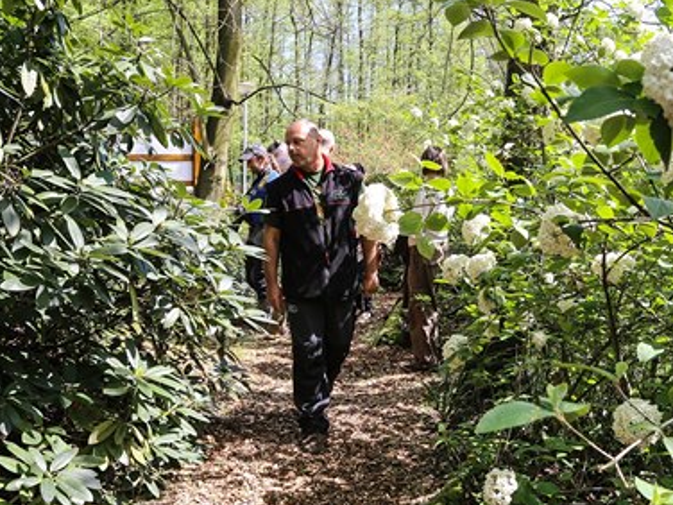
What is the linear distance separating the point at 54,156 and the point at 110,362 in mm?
880

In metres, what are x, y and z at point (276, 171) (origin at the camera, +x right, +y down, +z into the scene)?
(-0.60, -0.84, 6.86)

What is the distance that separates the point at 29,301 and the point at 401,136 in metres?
15.8

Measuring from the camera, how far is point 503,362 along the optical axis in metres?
3.46

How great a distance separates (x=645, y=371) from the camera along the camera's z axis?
2328 mm

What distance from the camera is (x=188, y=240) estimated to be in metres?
2.82

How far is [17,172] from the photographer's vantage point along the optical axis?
8.26ft

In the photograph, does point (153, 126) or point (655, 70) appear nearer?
point (655, 70)

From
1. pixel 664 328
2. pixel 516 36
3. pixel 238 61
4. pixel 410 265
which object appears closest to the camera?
pixel 516 36

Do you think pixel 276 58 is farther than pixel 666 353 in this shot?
Yes

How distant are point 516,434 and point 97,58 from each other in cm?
241

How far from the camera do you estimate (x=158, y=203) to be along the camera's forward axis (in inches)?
126

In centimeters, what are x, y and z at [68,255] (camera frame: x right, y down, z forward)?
(-93, 1, 240)

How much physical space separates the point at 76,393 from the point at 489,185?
5.91 ft

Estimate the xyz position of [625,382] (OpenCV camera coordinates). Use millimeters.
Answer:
(1027, 461, 2210)

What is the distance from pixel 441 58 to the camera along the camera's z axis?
1751cm

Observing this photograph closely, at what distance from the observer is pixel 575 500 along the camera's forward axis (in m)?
2.45

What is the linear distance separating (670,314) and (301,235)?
94.8 inches

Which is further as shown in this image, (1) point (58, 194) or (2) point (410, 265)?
(2) point (410, 265)

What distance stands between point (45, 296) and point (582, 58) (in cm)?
310

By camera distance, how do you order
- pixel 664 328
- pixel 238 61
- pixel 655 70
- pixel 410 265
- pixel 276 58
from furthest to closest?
pixel 276 58
pixel 238 61
pixel 410 265
pixel 664 328
pixel 655 70

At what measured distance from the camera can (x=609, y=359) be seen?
7.57ft

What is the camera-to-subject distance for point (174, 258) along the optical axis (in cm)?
303
